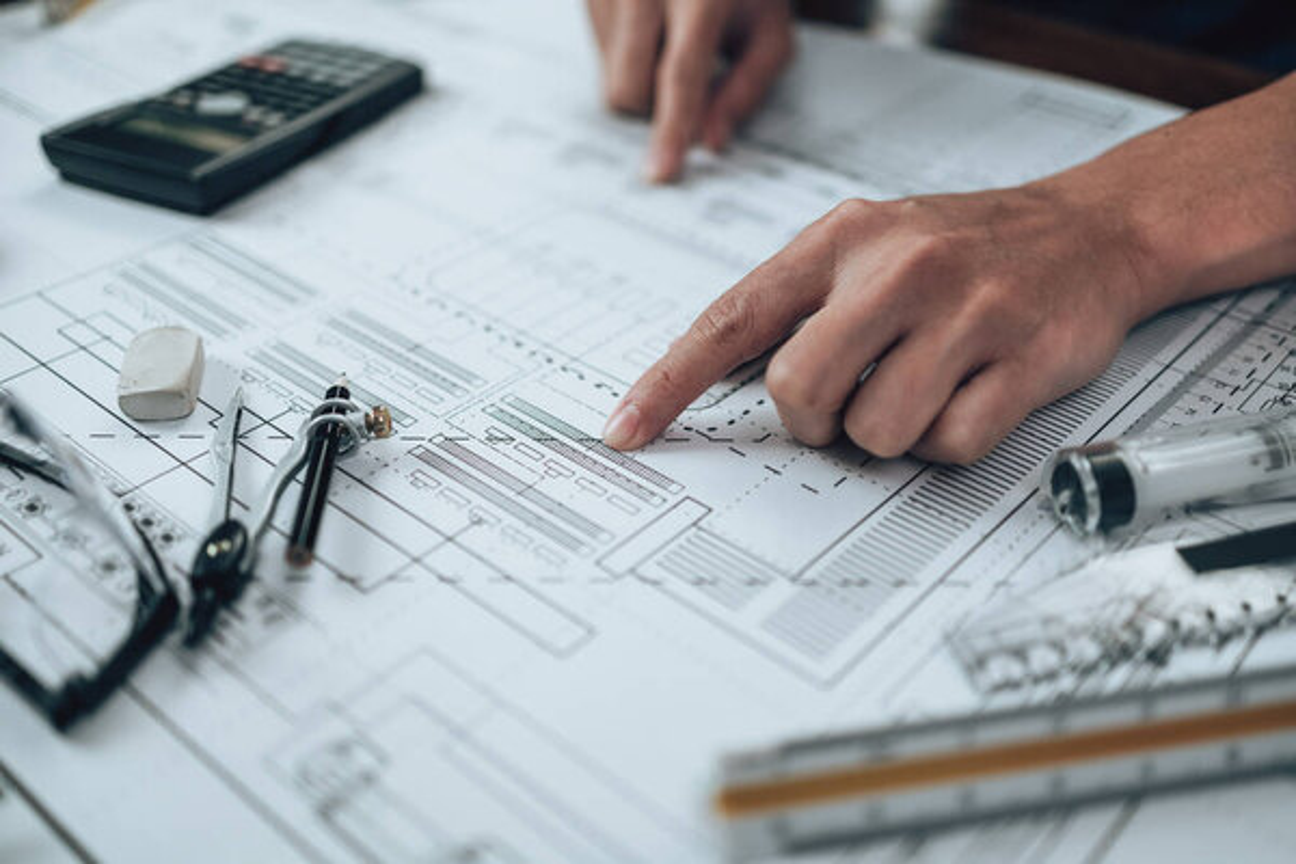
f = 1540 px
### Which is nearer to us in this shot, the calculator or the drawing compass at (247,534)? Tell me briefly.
The drawing compass, I think.

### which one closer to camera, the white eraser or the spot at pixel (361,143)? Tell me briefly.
The white eraser sits closer.

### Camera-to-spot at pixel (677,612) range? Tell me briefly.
Close to 16.7 inches.

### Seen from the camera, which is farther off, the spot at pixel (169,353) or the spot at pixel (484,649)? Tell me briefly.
The spot at pixel (169,353) is further away.

